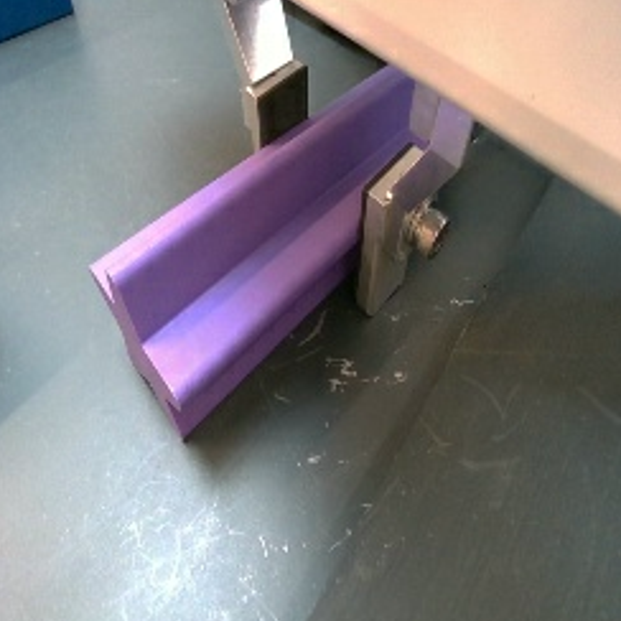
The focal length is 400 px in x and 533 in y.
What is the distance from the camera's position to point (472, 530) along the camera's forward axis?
0.246ft

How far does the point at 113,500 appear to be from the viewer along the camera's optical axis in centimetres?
10.3

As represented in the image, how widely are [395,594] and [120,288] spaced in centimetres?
7.6

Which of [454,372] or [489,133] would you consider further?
[489,133]

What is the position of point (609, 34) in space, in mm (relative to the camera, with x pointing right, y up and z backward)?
(40, 28, -53)

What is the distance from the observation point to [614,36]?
0.174 feet

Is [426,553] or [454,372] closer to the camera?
[426,553]

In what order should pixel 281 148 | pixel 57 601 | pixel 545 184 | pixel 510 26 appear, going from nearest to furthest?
pixel 510 26 < pixel 57 601 < pixel 281 148 < pixel 545 184

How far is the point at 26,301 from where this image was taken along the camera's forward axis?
0.436 ft

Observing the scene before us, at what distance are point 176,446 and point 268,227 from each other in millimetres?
53

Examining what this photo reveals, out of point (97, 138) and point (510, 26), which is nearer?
point (510, 26)

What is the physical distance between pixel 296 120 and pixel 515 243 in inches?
3.66

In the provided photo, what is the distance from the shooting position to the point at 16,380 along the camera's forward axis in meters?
0.119

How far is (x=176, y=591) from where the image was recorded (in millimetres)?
94

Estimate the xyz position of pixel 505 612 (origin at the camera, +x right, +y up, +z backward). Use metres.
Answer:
(0.031, -0.036, -0.063)

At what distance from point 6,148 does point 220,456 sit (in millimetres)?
150

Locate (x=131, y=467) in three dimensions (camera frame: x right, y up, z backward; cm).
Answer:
(-4.9, -3.2, -10.8)

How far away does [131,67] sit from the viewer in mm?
209

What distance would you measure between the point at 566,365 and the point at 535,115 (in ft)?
0.157

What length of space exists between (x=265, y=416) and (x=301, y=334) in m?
0.025

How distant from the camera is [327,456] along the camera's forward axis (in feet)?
0.367

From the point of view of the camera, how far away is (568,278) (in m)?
0.111

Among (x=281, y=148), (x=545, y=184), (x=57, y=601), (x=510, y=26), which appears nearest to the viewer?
(x=510, y=26)
